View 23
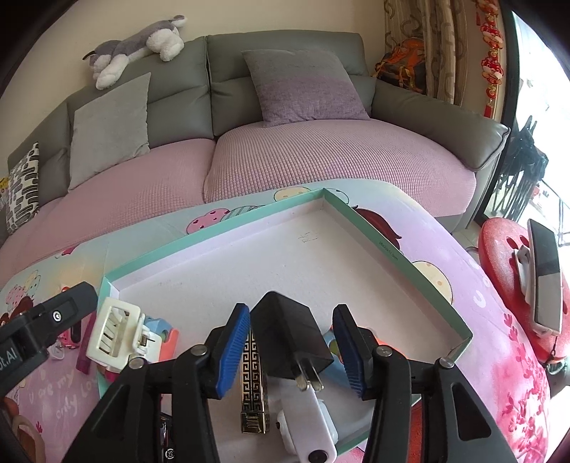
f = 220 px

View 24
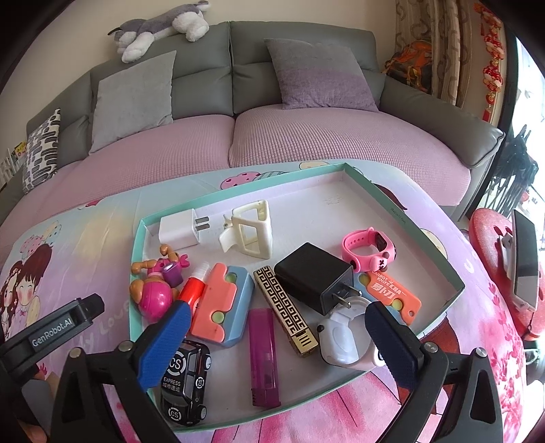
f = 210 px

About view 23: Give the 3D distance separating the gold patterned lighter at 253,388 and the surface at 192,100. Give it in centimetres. Looks like 94.5 centimetres.
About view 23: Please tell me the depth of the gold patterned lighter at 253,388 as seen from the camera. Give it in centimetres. Close to 12.2 centimetres.
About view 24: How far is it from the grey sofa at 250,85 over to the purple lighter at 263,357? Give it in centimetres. Straight line: 91.8 centimetres.
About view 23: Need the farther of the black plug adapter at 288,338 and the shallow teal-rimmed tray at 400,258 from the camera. I'd go with the shallow teal-rimmed tray.
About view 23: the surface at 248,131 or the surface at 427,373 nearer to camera The surface at 427,373 is closest.
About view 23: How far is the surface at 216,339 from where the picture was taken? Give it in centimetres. It's about 8.7 centimetres away.
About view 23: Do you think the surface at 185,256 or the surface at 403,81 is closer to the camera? That would be the surface at 185,256.
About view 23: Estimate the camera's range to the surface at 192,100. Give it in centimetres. Close to 65.9 centimetres.
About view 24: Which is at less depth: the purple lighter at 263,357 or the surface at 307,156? The closer one is the purple lighter at 263,357.
